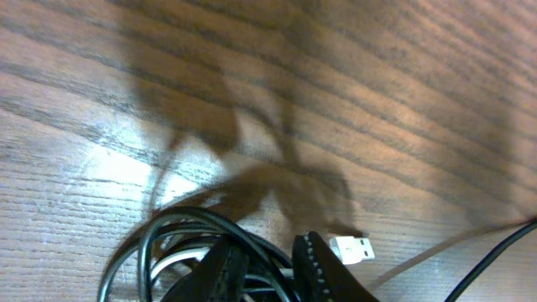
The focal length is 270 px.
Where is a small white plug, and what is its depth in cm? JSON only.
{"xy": [351, 248], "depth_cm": 14.6}
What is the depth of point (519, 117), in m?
0.15
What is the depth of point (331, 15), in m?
0.10
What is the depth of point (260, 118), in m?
0.11
